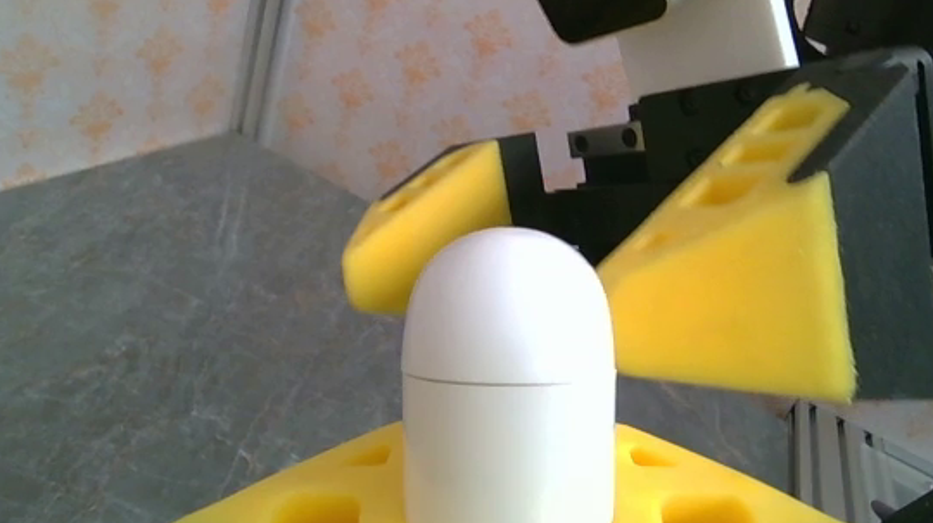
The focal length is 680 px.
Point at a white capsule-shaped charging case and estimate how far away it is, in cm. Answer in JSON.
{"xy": [510, 401], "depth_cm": 5.8}
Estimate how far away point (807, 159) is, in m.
0.103
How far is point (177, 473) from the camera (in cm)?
40.5
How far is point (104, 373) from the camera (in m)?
0.451
